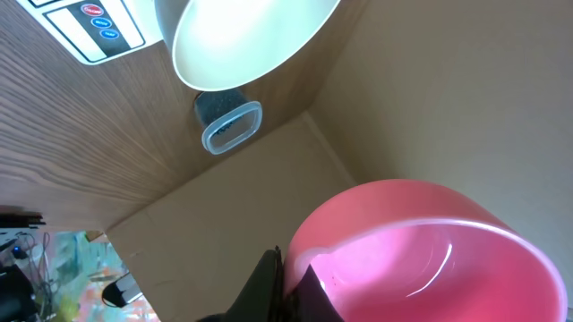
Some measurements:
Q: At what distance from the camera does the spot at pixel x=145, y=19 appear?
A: 10.2in
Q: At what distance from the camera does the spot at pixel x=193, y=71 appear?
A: 10.0in
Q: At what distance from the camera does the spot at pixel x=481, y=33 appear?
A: 16.6in
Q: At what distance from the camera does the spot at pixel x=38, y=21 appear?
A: 8.4in
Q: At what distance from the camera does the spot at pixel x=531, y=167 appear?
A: 18.6in
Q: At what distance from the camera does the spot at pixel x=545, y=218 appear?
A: 19.8in
